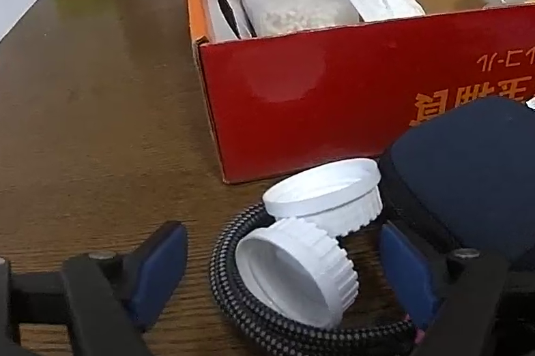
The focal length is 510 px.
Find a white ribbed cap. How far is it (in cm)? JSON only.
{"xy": [290, 262], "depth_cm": 14.9}
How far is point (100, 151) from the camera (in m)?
0.264
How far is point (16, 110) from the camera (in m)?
0.311
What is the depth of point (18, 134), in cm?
28.7
